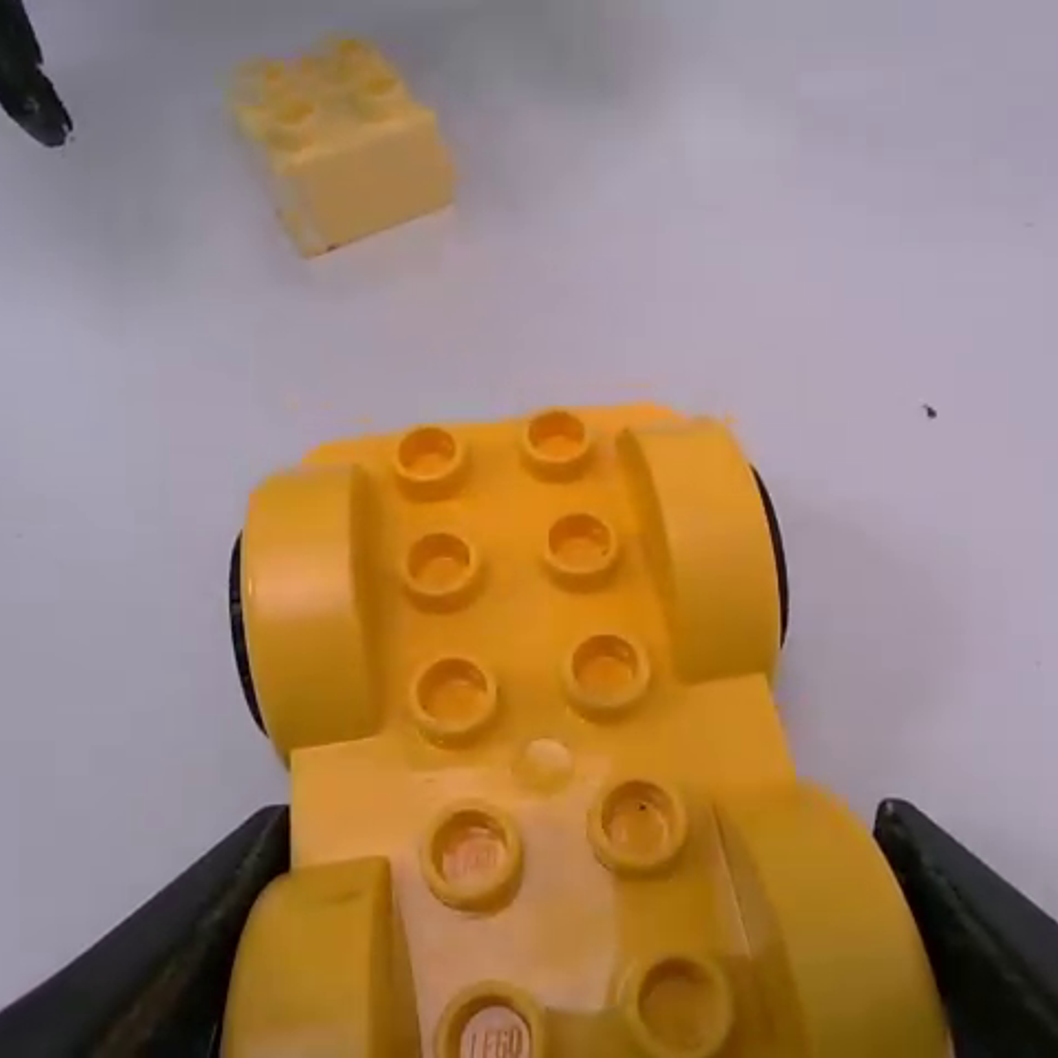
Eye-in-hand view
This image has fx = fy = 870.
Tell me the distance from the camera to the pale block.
15.8 centimeters.

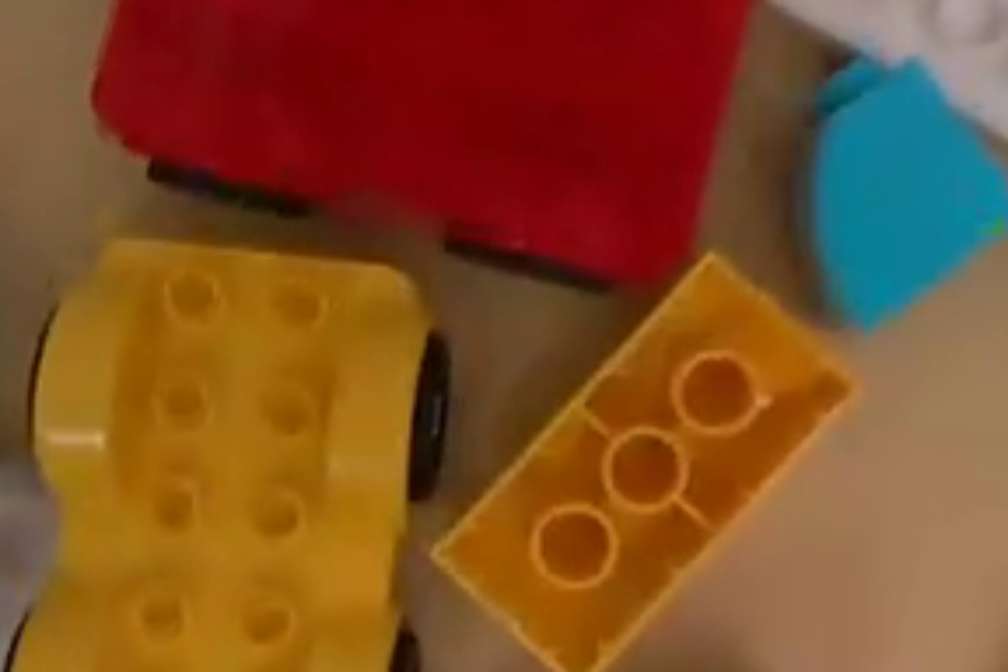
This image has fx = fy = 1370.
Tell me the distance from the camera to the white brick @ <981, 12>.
22.7 centimeters.

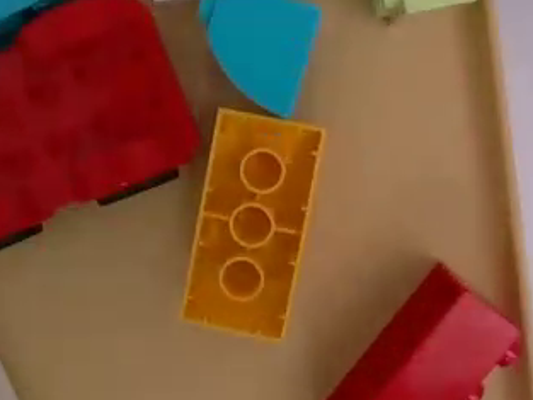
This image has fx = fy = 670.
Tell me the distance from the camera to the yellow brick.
19.9 centimeters.

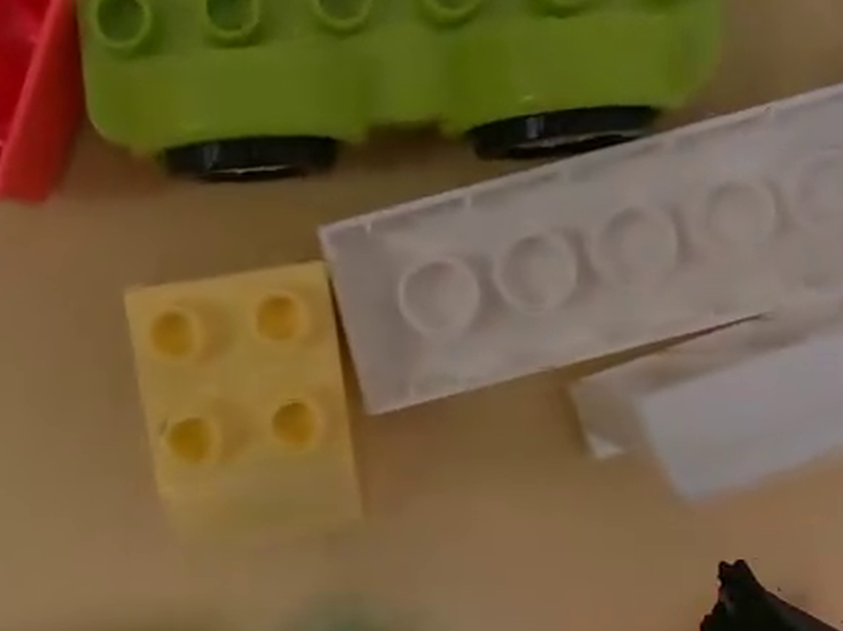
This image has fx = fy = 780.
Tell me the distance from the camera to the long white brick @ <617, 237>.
12.6 centimeters.

